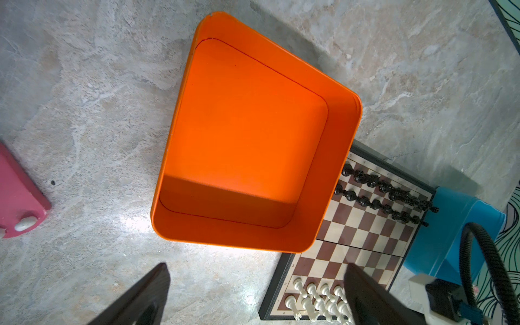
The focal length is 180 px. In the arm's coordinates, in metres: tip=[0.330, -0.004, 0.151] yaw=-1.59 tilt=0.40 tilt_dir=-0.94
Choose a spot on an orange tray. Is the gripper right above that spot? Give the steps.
Orange tray: pixel (266, 122)
Spot straight below the gripper: (217, 185)
Offset right in the picture ≈ 0.063 m
Offset up in the picture ≈ 0.070 m
Picture right, in the arm's axes = (cos(yaw), sin(yaw)) = (cos(-1.59), sin(-1.59)) = (-0.019, -1.000)
Picture up, in the arm's axes = (-sin(yaw), cos(yaw)) = (1.000, -0.019)
Move = offset right × picture right + offset up × picture up = 0.063 × (-0.019, -1.000) + 0.070 × (1.000, -0.019) = (0.069, -0.064) m
Target = tip + move = (0.330, -0.004) + (0.069, -0.064) = (0.399, -0.068) m
Length of the move = √(0.069² + (-0.064)²) = 0.094 m
Lined up (within 0.02 m)? 0.094 ≥ 0.02, so no
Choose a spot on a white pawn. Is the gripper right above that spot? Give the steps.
White pawn: pixel (298, 283)
Spot straight below the gripper: (217, 185)
Offset right in the picture ≈ 0.117 m
Offset up in the picture ≈ -0.159 m
Picture right, in the arm's axes = (cos(yaw), sin(yaw)) = (cos(-1.59), sin(-1.59)) = (-0.019, -1.000)
Picture up, in the arm's axes = (-sin(yaw), cos(yaw)) = (1.000, -0.019)
Move = offset right × picture right + offset up × picture up = 0.117 × (-0.019, -1.000) + (-0.159) × (1.000, -0.019) = (-0.161, -0.114) m
Target = tip + move = (0.330, -0.004) + (-0.161, -0.114) = (0.169, -0.118) m
Length of the move = √((-0.161)² + (-0.114)²) = 0.197 m
Lined up (within 0.02 m)? 0.197 ≥ 0.02, so no
